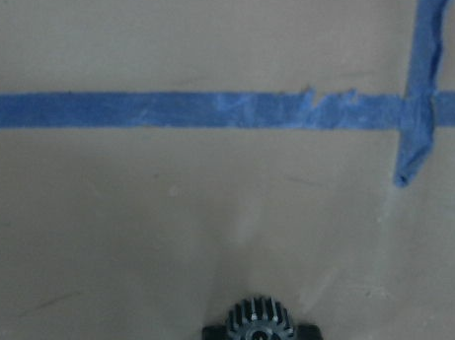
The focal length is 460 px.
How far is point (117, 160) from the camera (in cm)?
13.3
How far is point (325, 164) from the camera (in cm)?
13.3
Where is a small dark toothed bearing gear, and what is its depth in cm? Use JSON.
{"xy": [260, 330], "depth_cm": 14.6}
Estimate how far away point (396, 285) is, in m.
0.146
